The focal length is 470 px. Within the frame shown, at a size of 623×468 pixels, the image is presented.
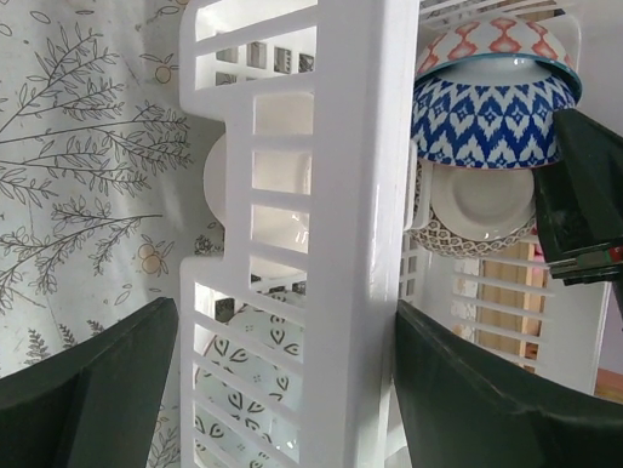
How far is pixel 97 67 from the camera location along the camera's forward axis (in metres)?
0.20

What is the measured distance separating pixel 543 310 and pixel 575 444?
0.34 meters

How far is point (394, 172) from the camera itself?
127mm

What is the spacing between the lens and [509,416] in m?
0.07

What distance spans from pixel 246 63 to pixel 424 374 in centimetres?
14.6

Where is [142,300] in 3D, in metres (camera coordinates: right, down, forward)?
(-0.086, 0.033, 0.236)

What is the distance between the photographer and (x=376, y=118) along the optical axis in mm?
122

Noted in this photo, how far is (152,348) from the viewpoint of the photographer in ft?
0.39

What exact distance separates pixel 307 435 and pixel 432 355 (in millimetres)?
69

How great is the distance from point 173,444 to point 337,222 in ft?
0.64

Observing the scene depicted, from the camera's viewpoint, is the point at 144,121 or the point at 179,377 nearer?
the point at 144,121

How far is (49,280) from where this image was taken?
0.20m

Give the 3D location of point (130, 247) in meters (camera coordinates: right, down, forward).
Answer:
(-0.089, 0.007, 0.228)

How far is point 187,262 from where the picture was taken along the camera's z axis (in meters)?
0.23

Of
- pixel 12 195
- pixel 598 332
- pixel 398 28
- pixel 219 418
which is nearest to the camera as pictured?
pixel 398 28

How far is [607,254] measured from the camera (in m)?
0.27

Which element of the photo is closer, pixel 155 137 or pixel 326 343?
pixel 326 343

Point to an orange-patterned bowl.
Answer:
[499,40]
